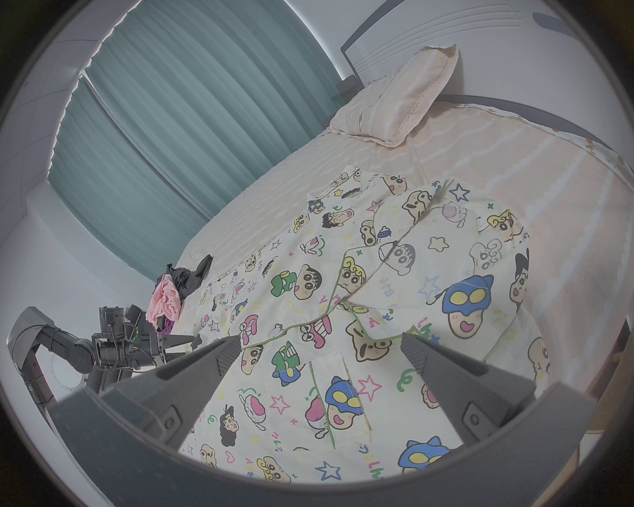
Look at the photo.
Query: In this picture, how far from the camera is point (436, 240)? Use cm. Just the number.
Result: 16.8
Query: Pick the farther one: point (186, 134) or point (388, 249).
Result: point (186, 134)
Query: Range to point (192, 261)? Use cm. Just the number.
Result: 82.8
